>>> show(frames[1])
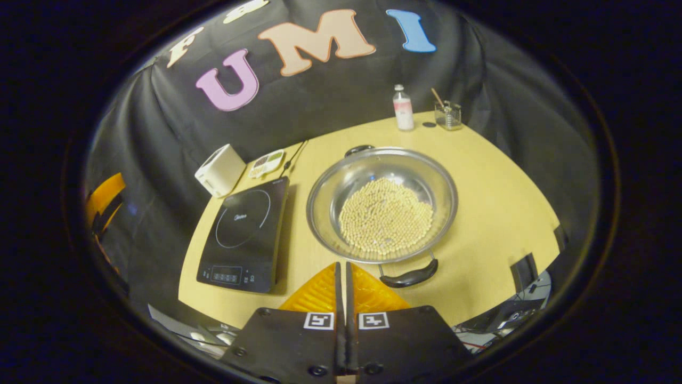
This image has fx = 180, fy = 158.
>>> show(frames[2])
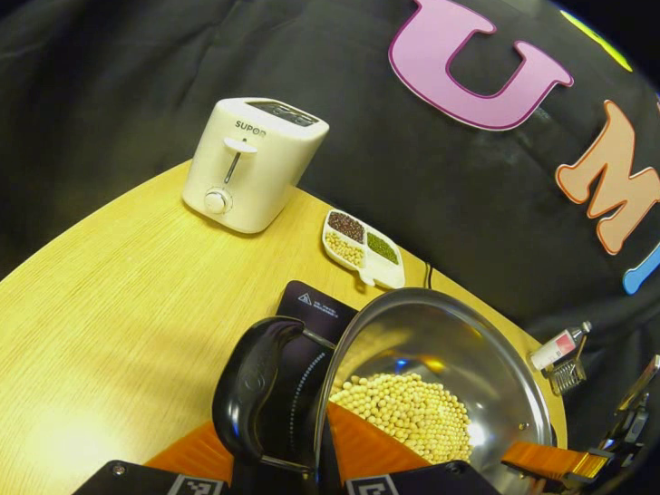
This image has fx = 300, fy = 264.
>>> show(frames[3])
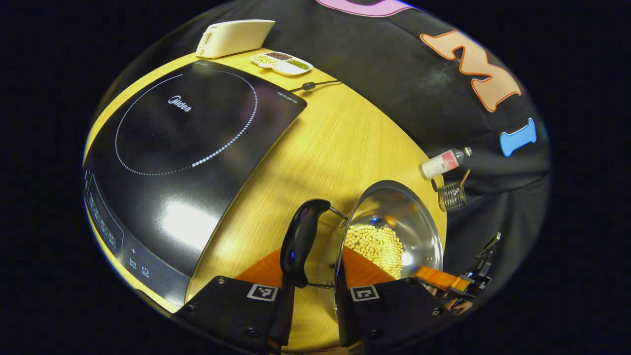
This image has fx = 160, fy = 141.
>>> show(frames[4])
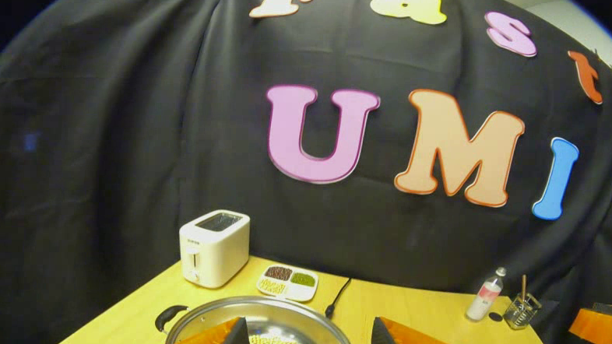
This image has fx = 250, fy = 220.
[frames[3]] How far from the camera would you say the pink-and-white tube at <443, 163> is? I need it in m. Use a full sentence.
The pink-and-white tube at <443, 163> sits 0.328 m from the camera.
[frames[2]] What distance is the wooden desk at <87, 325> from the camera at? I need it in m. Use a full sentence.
From where the picture was taken, the wooden desk at <87, 325> is about 0.153 m away.
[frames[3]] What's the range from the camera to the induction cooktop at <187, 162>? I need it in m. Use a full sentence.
The estimated depth of the induction cooktop at <187, 162> from the camera is 0.104 m.
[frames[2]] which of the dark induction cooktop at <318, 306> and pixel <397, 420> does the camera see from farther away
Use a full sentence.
As for the dark induction cooktop at <318, 306> and pixel <397, 420>, the farther away is the dark induction cooktop at <318, 306>.
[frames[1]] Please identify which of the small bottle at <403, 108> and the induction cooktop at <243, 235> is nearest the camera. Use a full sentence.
Of the small bottle at <403, 108> and the induction cooktop at <243, 235>, the shallower in depth is the induction cooktop.
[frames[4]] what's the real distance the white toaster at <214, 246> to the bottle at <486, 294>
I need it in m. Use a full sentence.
The distance of the white toaster at <214, 246> from the bottle at <486, 294> is about 0.685 m.
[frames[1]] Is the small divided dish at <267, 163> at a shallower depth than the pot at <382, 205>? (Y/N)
N
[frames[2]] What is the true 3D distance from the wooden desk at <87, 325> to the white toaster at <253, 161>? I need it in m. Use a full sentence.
The 3D distance between the wooden desk at <87, 325> and the white toaster at <253, 161> comes to 0.232 m.
